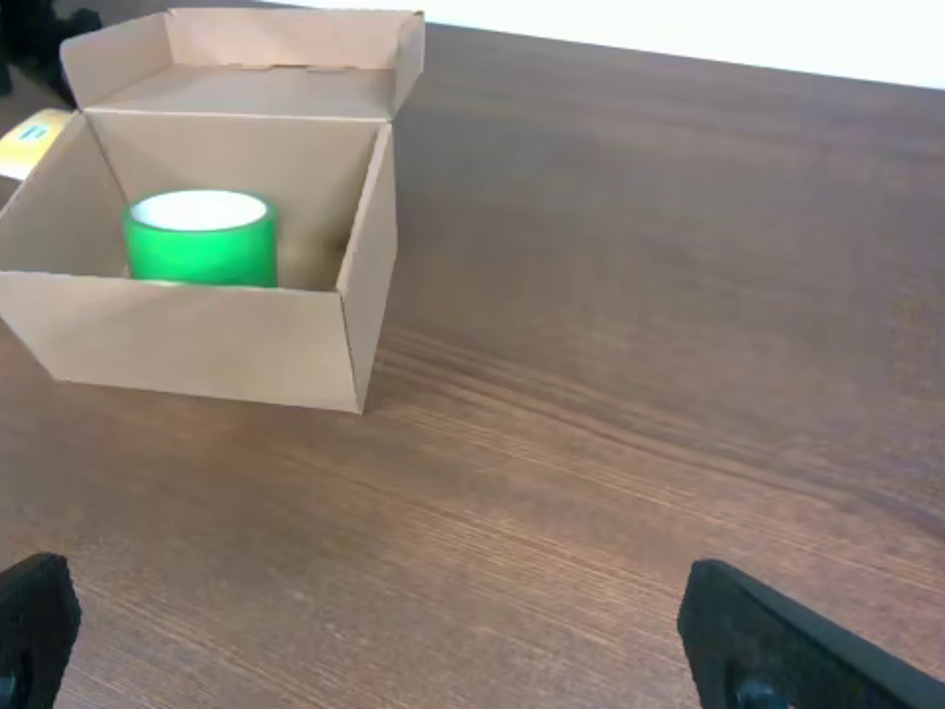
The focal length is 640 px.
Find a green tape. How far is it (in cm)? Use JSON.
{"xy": [199, 233], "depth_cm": 33.9}
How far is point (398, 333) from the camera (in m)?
0.394
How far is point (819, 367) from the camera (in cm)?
36.2
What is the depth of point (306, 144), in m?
0.383
